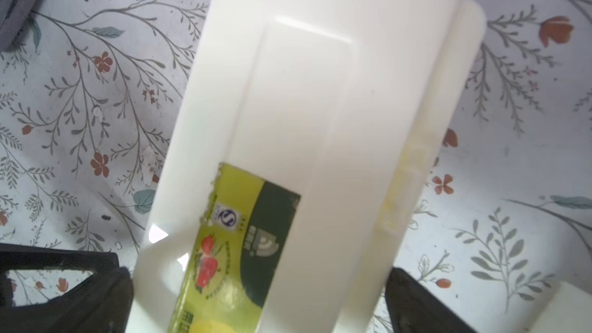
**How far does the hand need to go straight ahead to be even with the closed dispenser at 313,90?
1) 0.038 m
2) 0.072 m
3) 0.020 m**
3) 0.020 m

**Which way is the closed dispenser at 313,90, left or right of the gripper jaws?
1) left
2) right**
2) right

